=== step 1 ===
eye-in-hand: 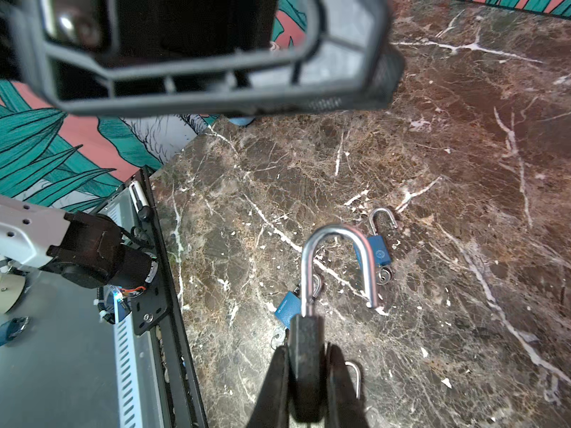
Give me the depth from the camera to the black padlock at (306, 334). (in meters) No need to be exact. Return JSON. {"estimate_m": 0.08}
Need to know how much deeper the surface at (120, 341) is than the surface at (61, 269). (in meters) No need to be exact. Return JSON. {"estimate_m": 0.08}
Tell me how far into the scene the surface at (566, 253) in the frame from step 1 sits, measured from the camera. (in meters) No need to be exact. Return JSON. {"estimate_m": 0.21}
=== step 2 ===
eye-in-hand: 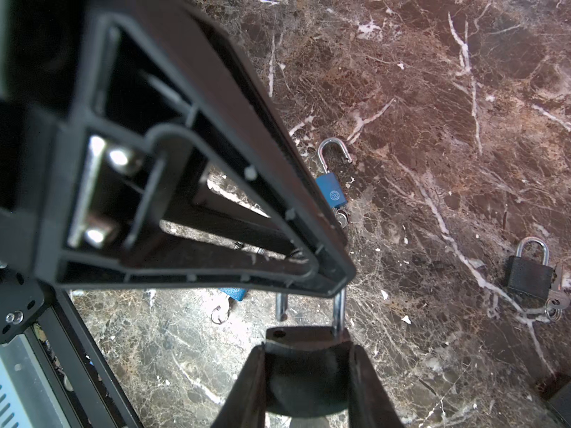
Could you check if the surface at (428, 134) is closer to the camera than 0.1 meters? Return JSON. {"estimate": false}
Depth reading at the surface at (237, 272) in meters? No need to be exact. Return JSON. {"estimate_m": 0.07}
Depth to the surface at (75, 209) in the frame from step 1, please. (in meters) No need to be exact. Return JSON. {"estimate_m": 0.66}
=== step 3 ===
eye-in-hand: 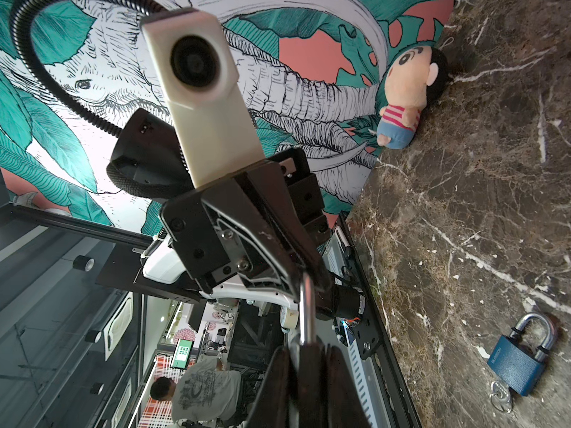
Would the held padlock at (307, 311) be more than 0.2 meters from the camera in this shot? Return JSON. {"estimate": false}
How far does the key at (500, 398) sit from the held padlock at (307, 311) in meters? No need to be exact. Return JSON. {"estimate_m": 0.29}
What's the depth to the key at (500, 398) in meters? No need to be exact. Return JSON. {"estimate_m": 0.22}
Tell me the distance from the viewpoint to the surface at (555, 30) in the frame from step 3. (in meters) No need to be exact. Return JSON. {"estimate_m": 0.27}
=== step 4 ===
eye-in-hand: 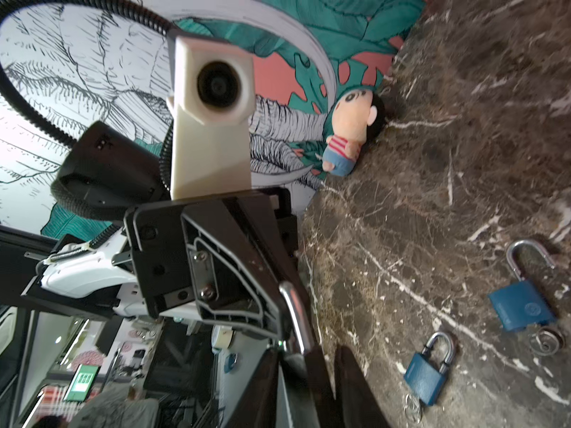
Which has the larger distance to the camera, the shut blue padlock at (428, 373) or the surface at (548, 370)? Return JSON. {"estimate": "shut blue padlock at (428, 373)"}
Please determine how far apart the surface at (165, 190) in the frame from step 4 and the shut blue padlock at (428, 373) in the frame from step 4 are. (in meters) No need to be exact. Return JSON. {"estimate_m": 0.31}
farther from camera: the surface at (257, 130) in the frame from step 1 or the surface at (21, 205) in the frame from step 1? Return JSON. {"estimate": "surface at (257, 130) in the frame from step 1"}
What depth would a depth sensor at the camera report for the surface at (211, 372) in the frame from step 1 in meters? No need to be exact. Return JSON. {"estimate_m": 0.32}
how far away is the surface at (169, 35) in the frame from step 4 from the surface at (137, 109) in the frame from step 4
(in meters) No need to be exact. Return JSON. {"estimate_m": 0.55}
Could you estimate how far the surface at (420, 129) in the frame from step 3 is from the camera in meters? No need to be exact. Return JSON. {"estimate_m": 0.47}
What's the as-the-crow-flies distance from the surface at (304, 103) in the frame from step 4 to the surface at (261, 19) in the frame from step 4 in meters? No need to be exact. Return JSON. {"estimate_m": 0.18}
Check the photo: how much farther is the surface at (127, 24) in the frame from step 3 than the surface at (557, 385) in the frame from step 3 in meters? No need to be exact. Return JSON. {"estimate_m": 0.36}
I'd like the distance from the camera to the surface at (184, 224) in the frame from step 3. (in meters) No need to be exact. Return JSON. {"estimate_m": 0.15}
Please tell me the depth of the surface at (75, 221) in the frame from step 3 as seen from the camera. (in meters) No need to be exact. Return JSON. {"estimate_m": 0.78}
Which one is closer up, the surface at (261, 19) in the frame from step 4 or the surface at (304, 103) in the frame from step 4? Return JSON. {"estimate": "surface at (261, 19) in the frame from step 4"}
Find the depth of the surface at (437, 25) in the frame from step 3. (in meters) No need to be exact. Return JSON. {"estimate_m": 0.53}
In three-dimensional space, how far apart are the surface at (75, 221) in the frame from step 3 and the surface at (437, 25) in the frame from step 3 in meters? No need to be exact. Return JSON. {"estimate_m": 1.09}
